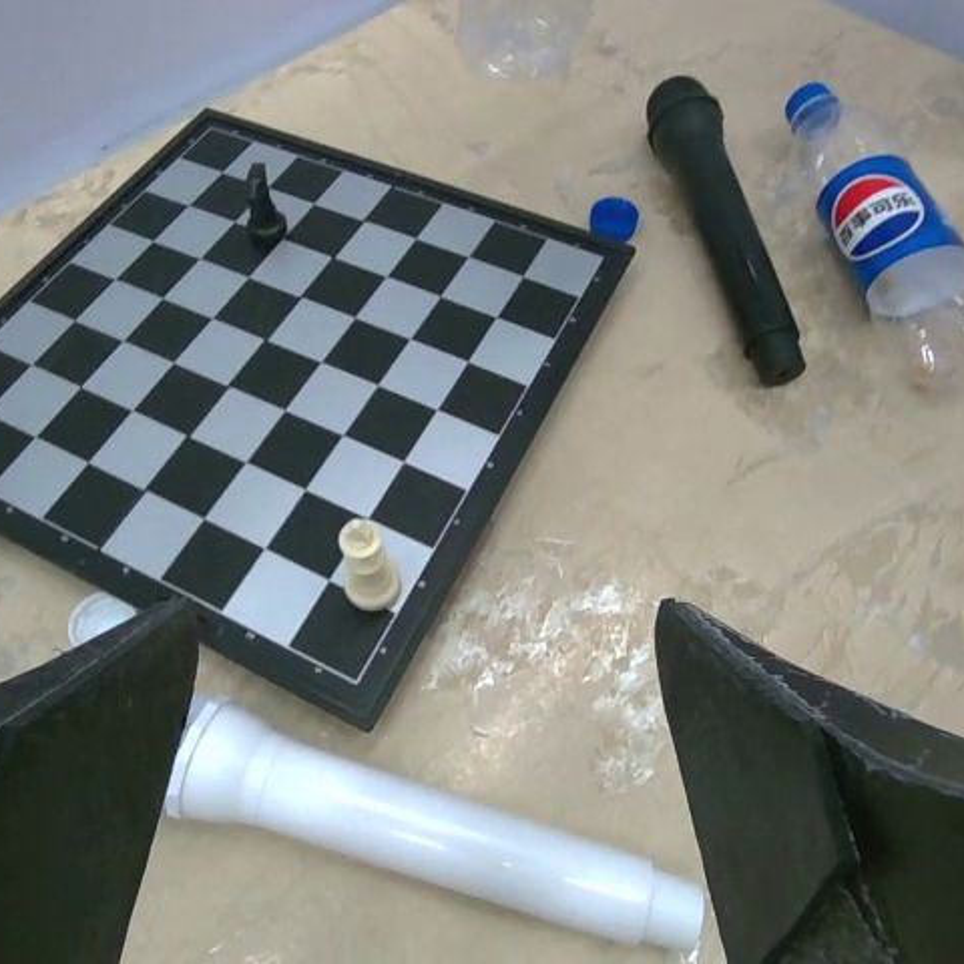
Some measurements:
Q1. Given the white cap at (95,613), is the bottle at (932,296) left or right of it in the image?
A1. right

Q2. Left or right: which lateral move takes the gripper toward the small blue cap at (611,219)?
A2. right

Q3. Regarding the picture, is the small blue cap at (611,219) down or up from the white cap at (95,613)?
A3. up

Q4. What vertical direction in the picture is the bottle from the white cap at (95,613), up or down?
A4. up

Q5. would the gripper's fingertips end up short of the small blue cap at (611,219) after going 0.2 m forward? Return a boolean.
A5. true

